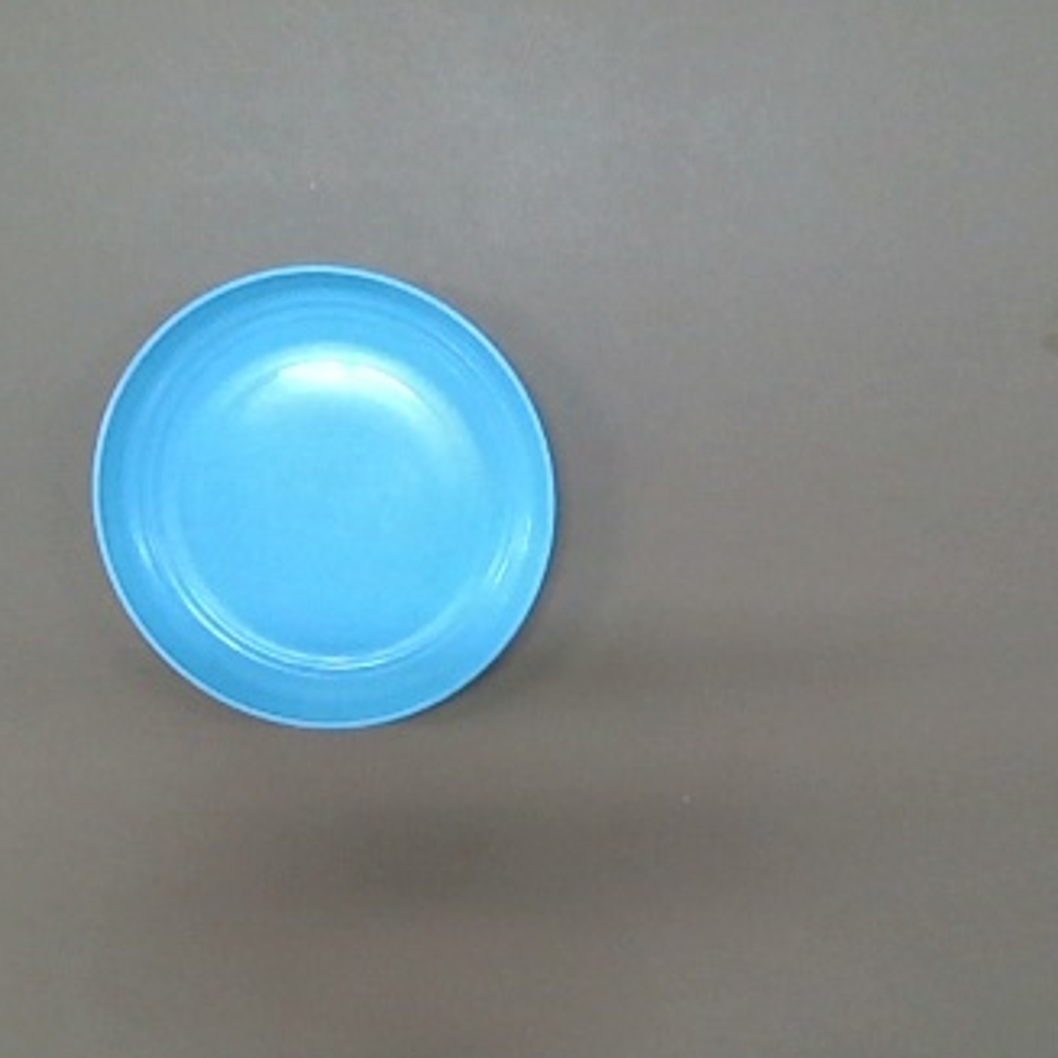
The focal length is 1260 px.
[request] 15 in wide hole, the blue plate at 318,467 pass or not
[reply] Yes
